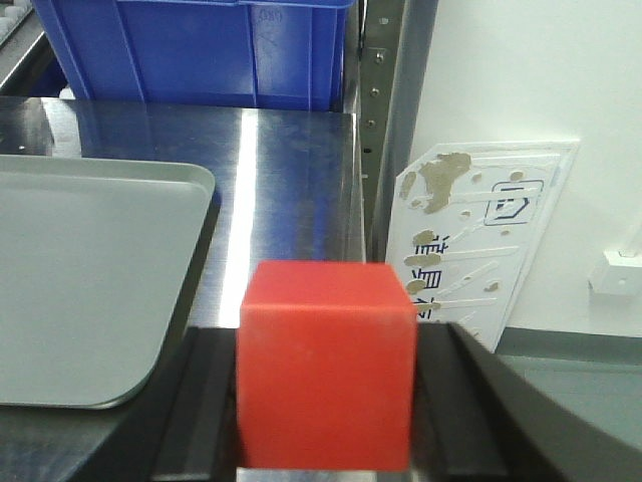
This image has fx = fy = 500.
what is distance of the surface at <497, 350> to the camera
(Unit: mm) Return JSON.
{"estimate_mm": 1250}

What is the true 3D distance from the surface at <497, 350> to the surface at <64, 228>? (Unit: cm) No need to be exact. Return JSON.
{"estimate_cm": 111}

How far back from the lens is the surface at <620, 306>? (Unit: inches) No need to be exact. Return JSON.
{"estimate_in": 44}

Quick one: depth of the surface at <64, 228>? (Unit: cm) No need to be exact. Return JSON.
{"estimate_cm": 40}

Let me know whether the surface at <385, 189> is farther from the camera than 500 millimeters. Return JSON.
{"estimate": true}

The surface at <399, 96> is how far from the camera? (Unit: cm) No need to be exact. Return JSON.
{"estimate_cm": 80}

